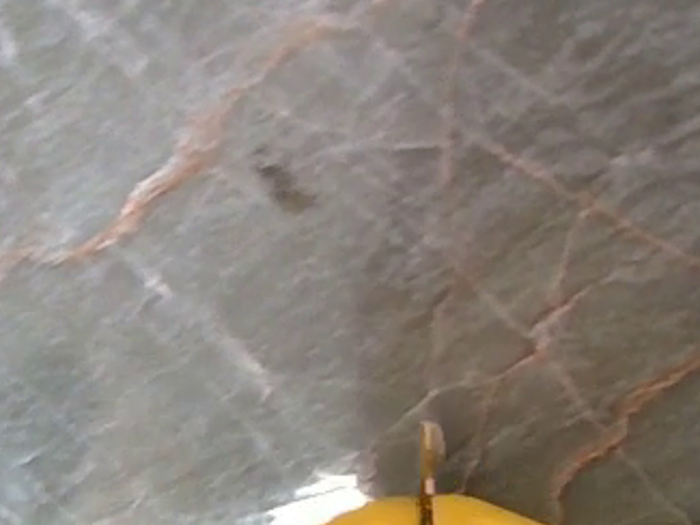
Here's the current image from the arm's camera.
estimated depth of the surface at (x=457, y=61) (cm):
8.0
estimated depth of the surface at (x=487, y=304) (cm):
8.8
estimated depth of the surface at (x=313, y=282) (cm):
9.3
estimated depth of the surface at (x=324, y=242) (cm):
9.1
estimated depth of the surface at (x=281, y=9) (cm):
8.4
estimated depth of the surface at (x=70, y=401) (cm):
10.9
